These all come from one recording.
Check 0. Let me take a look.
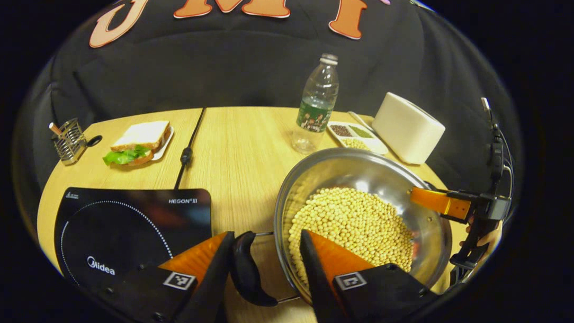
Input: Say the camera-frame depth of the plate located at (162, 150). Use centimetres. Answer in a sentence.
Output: The distance between the lens and the plate located at (162, 150) is 25.1 centimetres.
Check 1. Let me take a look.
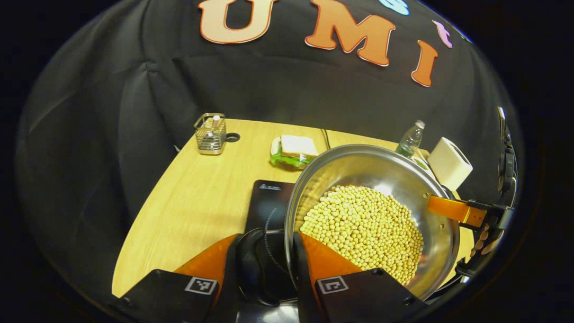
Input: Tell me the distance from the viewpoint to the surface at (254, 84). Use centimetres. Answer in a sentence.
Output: The z-distance from the camera to the surface at (254, 84) is 58.5 centimetres.
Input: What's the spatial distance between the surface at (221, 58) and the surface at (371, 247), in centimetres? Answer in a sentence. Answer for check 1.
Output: The segment joining the surface at (221, 58) and the surface at (371, 247) has a length of 73.8 centimetres.
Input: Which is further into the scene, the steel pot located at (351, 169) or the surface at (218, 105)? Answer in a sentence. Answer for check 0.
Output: Measured from the camera, the farther of the steel pot located at (351, 169) and the surface at (218, 105) is the surface at (218, 105).
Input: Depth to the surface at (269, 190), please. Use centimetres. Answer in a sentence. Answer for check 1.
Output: The surface at (269, 190) appears at a camera distance of 29.7 centimetres.
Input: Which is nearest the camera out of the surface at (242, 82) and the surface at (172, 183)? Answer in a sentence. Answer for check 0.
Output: The nearer to the camera, of the surface at (242, 82) and the surface at (172, 183), is the surface at (172, 183).
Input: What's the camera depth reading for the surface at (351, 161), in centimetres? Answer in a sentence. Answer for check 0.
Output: In camera coordinates, the surface at (351, 161) has a depth of 22.9 centimetres.
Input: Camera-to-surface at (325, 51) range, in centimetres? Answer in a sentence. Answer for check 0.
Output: The scene depth at the surface at (325, 51) is 44.8 centimetres.
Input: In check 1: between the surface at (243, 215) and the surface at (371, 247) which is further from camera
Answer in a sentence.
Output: When the surface at (243, 215) and the surface at (371, 247) are compared by camera distance, the farther is the surface at (243, 215).
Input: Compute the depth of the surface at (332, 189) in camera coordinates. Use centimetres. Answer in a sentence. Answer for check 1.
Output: Relative to the camera, the surface at (332, 189) sits at a depth of 20.0 centimetres.
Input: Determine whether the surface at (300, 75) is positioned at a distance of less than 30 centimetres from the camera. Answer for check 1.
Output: no
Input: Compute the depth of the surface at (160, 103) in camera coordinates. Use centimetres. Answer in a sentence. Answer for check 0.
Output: In camera coordinates, the surface at (160, 103) has a depth of 41.3 centimetres.
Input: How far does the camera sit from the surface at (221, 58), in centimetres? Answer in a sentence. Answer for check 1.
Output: The distance between the lens and the surface at (221, 58) is 49.9 centimetres.
